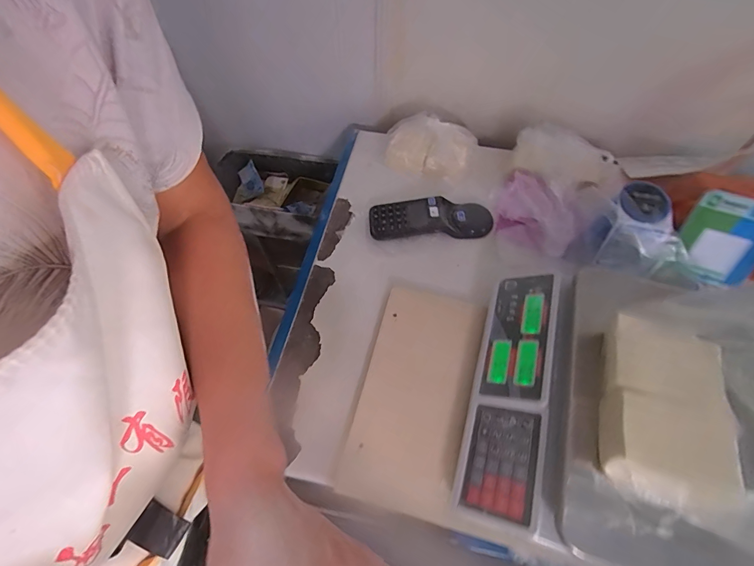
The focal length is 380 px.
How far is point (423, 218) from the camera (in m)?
0.65
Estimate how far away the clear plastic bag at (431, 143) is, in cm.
71.8
